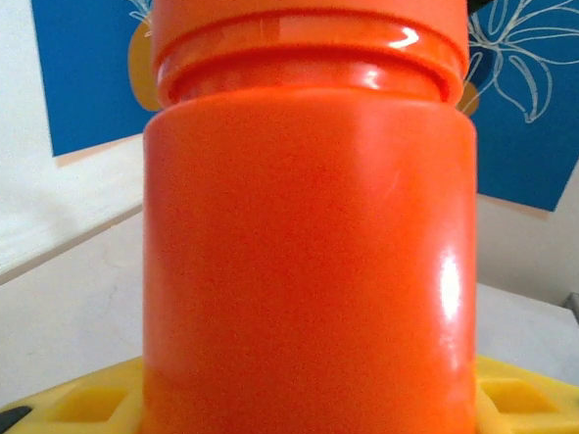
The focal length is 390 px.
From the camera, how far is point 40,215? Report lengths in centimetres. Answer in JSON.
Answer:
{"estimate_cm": 50.9}
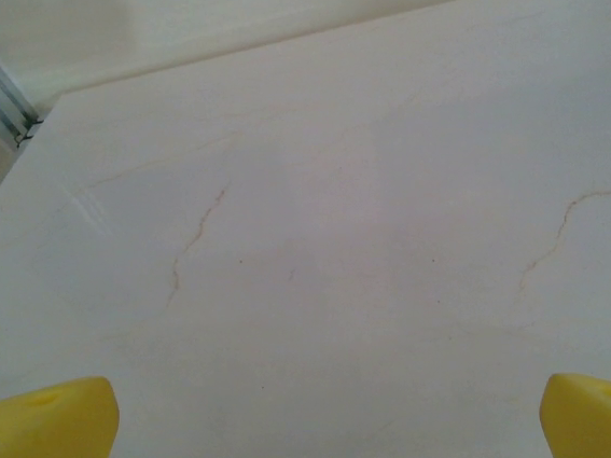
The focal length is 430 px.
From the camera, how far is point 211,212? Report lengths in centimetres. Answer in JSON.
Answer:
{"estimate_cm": 27.8}
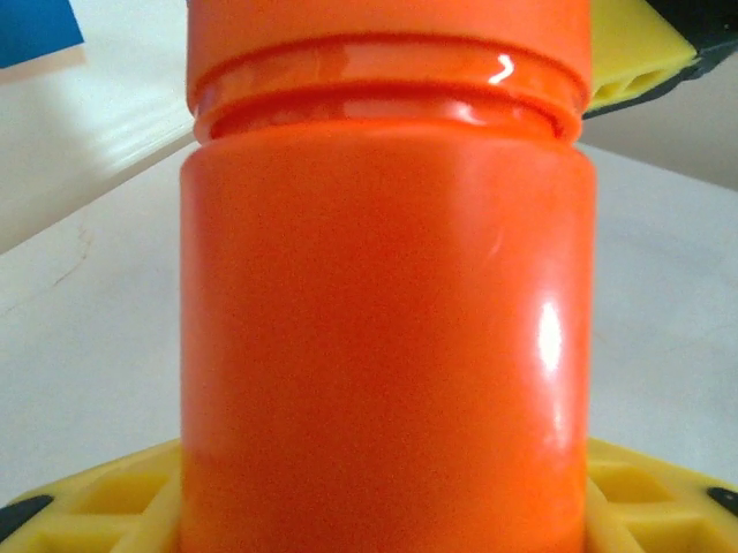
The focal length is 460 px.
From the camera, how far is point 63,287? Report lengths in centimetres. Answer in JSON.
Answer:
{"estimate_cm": 36.9}
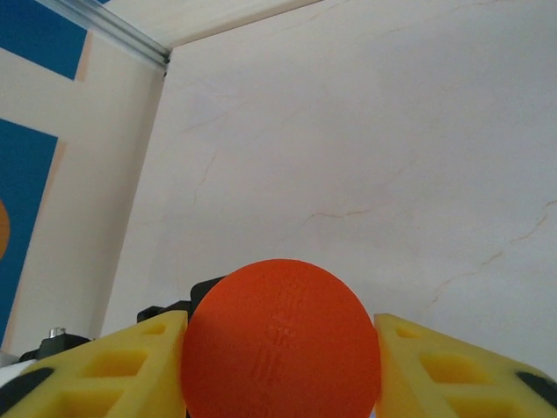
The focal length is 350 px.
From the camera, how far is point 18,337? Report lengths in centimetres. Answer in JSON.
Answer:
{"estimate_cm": 58.8}
